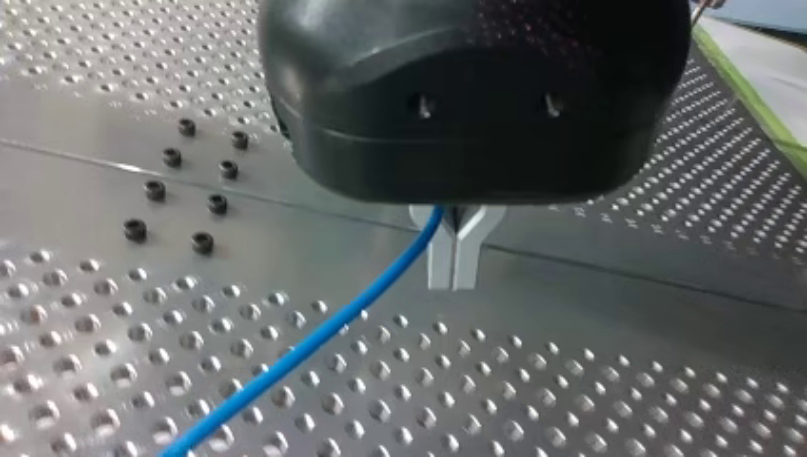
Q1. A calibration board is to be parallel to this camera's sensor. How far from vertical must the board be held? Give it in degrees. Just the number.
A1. 39

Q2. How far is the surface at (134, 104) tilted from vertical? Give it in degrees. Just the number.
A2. 90

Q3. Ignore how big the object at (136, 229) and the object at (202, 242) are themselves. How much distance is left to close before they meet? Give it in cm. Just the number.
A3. 2.1

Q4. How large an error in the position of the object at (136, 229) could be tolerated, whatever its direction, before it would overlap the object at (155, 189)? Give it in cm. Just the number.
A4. 2.2

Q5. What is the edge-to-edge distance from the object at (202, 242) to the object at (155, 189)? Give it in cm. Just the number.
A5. 3.4

